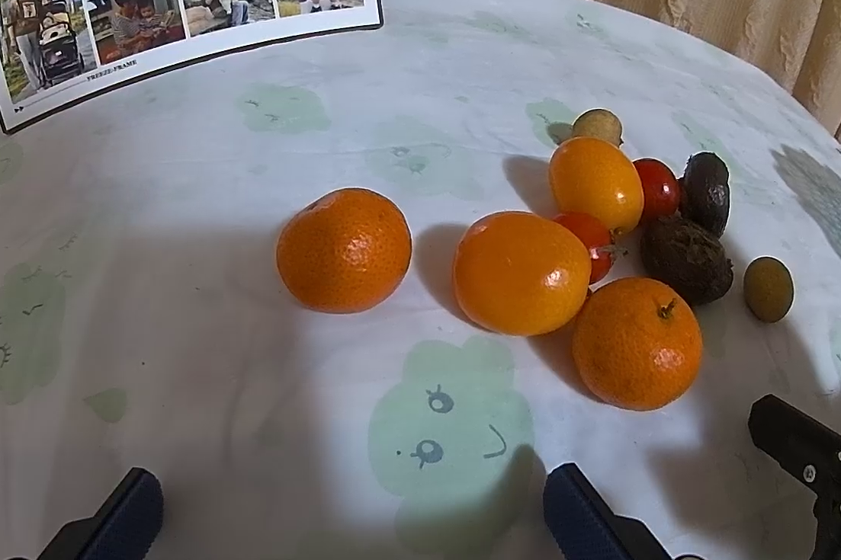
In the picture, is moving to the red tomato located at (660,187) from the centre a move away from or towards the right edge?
towards
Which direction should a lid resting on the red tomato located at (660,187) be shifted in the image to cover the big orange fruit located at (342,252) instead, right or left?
left
